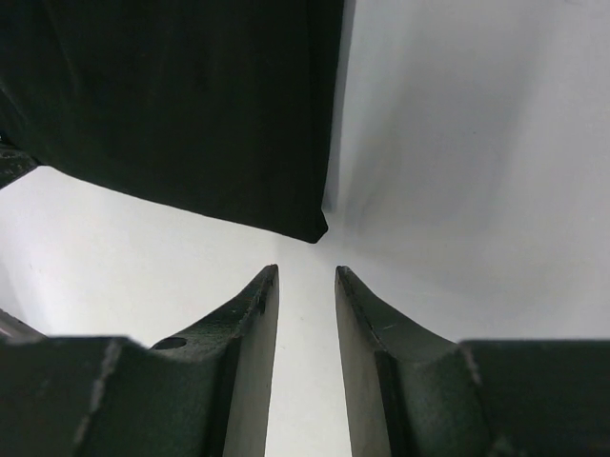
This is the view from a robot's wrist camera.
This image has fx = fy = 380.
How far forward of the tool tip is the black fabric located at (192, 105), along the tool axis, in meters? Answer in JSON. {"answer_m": 0.057}
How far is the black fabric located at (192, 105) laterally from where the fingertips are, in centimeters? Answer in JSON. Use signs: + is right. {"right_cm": -4.8}
